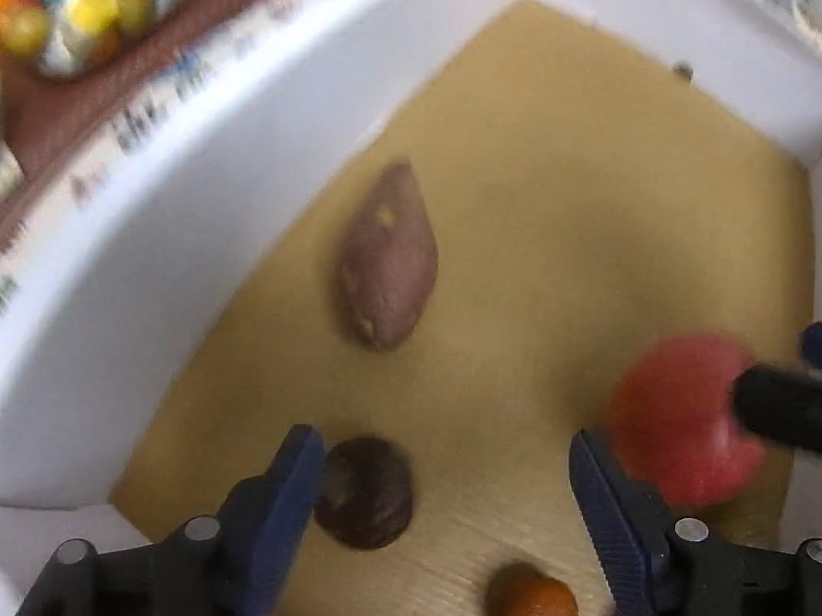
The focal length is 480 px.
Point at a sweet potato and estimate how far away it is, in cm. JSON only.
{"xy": [386, 259], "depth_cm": 17.3}
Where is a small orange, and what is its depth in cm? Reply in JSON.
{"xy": [532, 607], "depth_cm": 14.6}
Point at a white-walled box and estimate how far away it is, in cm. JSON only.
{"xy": [334, 57], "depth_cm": 15.5}
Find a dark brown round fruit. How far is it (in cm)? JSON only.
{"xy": [367, 493], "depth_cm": 15.6}
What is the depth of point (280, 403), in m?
0.18
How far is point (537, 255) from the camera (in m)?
0.23
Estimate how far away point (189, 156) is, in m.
0.12
